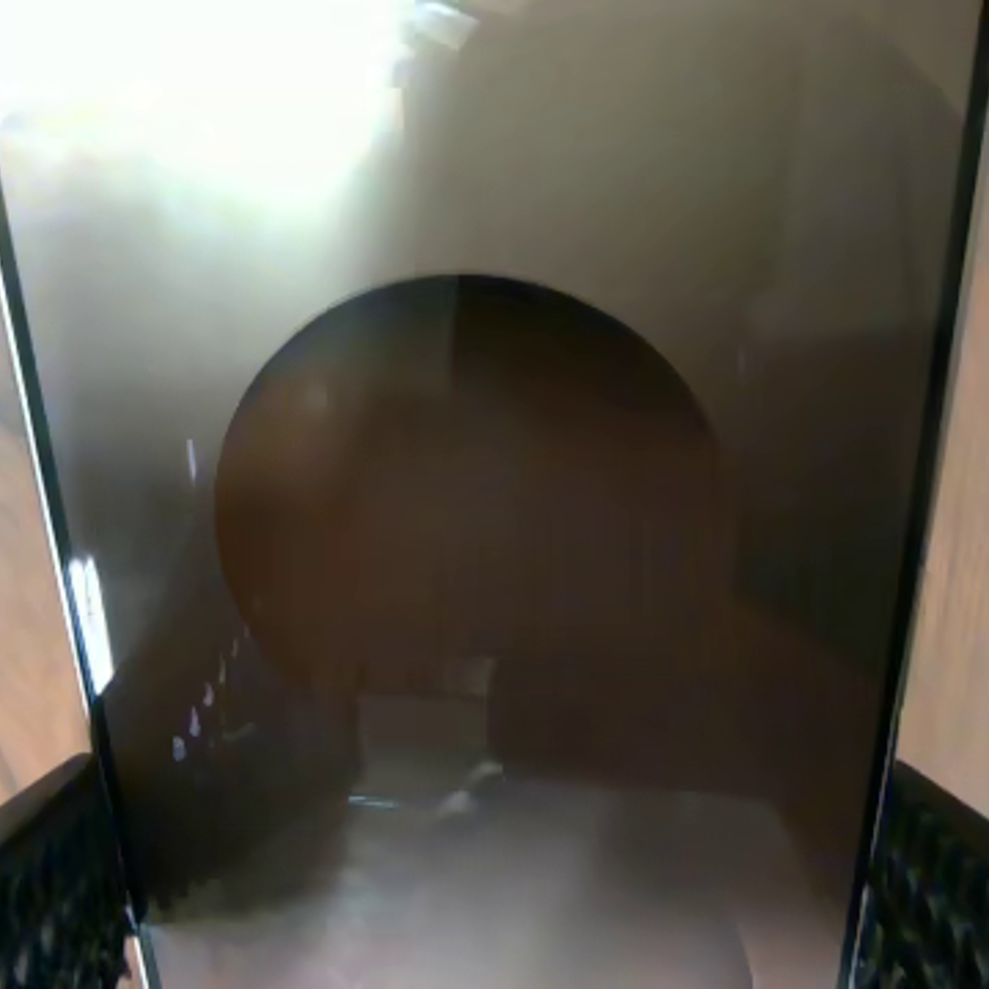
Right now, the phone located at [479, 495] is 3.6cm from the gripper tips.
